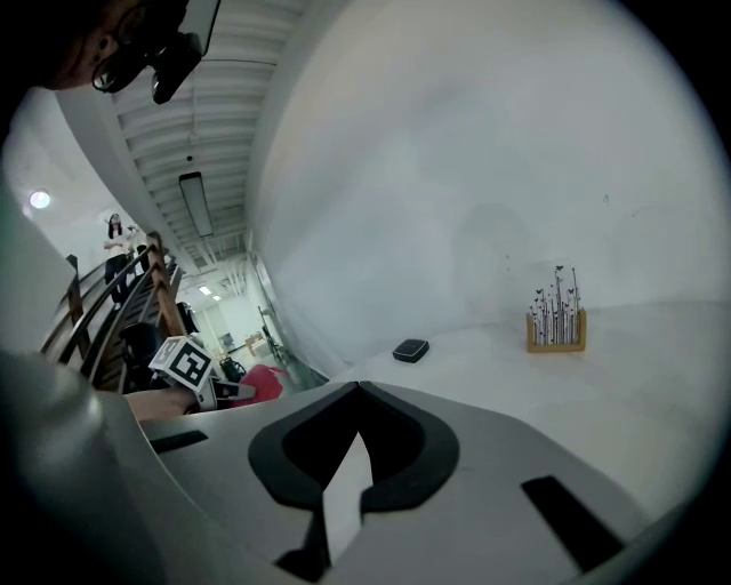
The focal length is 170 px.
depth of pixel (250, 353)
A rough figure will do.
306cm
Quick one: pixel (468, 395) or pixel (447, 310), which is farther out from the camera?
Pixel (447, 310)
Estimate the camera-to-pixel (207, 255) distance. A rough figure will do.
222cm
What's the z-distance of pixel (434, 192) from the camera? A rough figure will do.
38cm
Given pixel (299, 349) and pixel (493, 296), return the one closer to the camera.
Pixel (493, 296)
